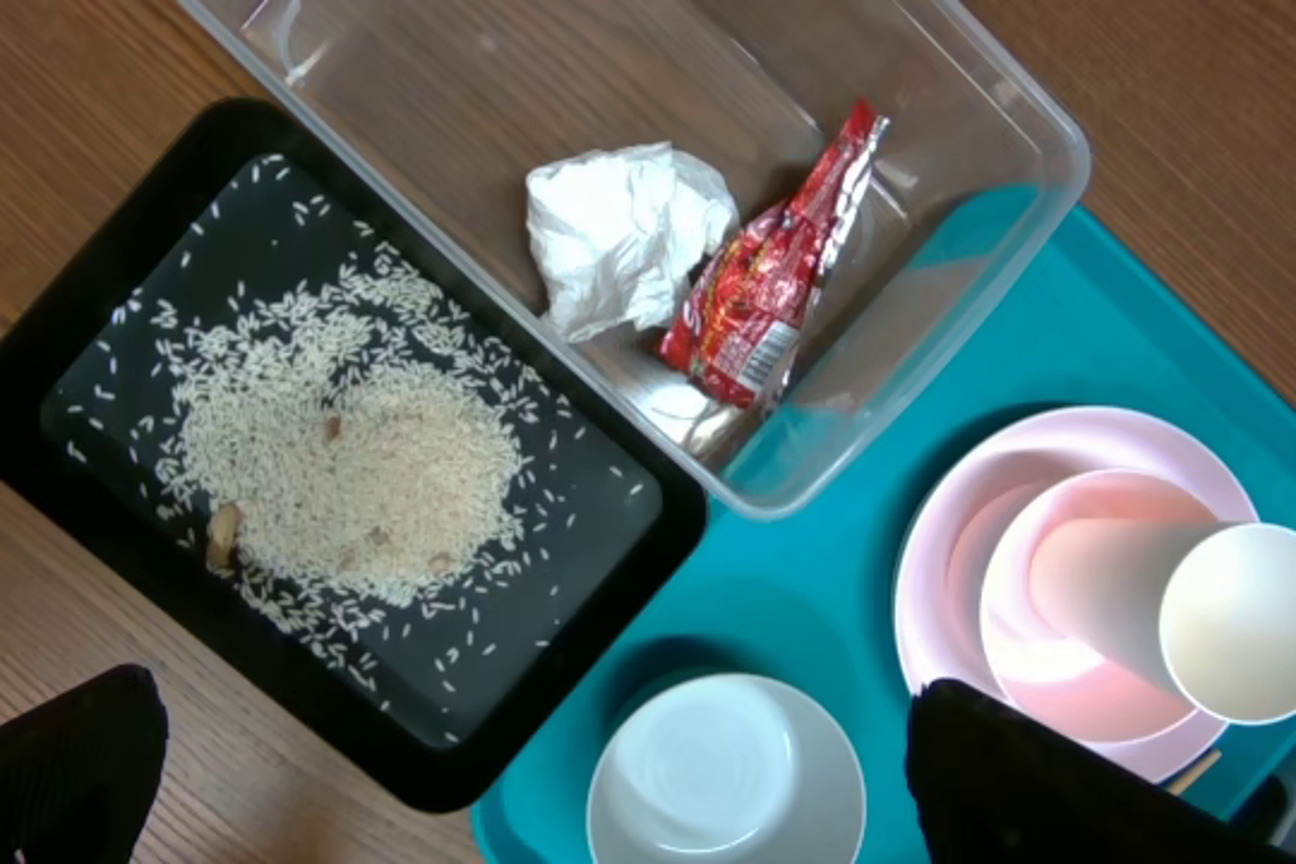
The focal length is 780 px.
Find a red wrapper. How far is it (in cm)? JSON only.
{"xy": [733, 337], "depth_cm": 32.8}
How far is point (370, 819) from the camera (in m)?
0.368
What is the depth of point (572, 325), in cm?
32.0
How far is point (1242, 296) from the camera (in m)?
0.382
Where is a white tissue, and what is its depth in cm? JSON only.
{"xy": [630, 207], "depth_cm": 31.0}
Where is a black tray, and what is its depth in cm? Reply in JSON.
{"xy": [433, 745], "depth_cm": 36.5}
